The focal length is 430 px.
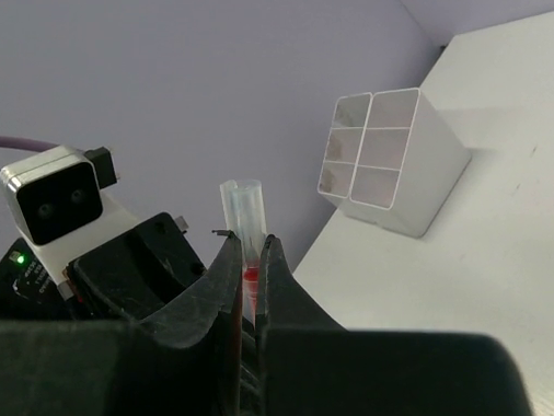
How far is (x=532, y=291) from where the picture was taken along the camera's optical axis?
0.424 meters

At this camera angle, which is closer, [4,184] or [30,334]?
[30,334]

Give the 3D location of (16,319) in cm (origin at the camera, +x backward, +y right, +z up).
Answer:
(-26.4, -16.1, -6.9)

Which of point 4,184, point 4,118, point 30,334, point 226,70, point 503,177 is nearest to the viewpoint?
point 30,334

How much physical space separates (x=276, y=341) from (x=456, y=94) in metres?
0.762

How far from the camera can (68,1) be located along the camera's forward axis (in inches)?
23.00

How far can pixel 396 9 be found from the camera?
0.820 metres

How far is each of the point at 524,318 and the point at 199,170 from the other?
49.3 cm

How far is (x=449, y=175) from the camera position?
1.900ft

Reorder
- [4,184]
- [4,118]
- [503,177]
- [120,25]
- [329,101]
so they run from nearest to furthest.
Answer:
[4,184]
[503,177]
[4,118]
[120,25]
[329,101]

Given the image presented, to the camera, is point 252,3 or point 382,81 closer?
point 252,3

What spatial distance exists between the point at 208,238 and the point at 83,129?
0.258 m

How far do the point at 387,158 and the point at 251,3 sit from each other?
13.69 inches

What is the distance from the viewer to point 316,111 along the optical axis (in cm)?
77.8

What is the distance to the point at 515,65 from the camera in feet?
2.096

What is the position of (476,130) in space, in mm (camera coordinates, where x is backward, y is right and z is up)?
(-617, 288, 112)

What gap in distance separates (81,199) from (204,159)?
478 mm

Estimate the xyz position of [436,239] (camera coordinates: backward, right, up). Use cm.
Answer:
(-55.8, 20.6, -4.0)

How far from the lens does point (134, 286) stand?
0.212 metres

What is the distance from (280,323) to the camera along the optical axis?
0.078 m

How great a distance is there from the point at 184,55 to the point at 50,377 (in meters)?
0.693

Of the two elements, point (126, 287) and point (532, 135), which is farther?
point (532, 135)

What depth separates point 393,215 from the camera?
0.555 m
